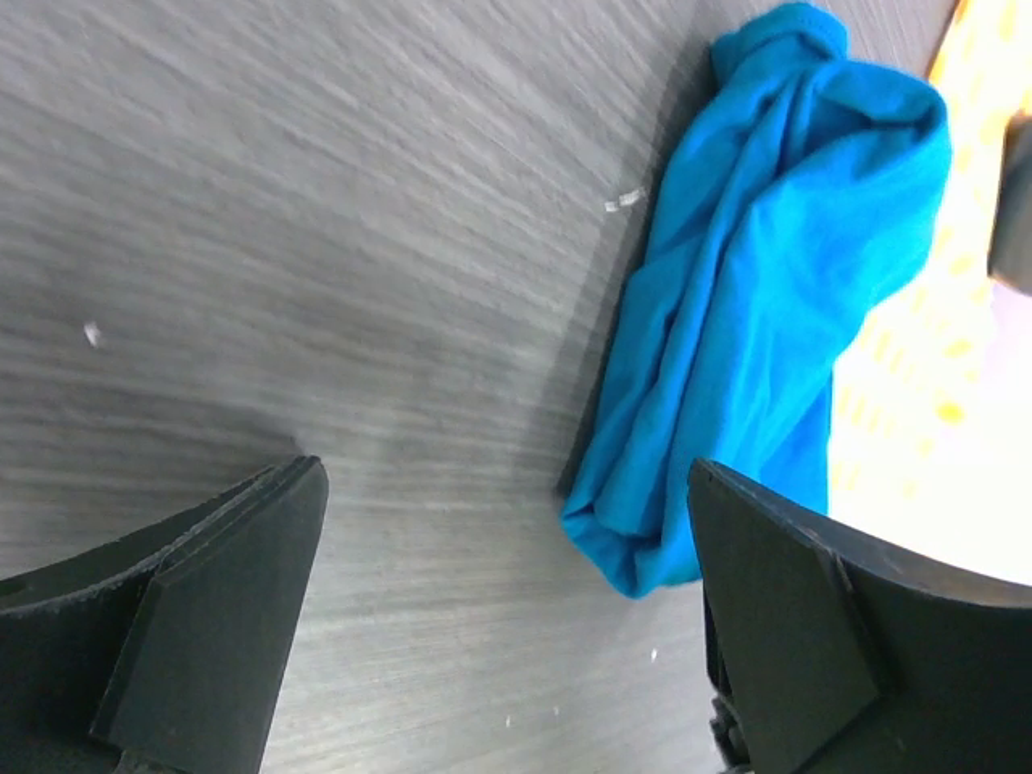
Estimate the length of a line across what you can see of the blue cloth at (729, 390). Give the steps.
Physical span ≈ 19.4 cm
Opposite edges: (656, 587), (853, 62)
Apparent span = sqrt((853 - 656)^2 + (587 - 62)^2) = 561 px
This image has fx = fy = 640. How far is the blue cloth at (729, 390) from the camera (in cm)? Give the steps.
Distance from the camera = focal length * physical span / apparent span = 640 * 19.4 / 561 = 22.1 cm
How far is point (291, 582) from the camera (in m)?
0.126
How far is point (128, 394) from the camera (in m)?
0.120
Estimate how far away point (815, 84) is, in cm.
21.1
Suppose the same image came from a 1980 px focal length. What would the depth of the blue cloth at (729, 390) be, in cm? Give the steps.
Distance from the camera = focal length * physical span / apparent span = 1980 * 19.4 / 561 = 68.5 cm
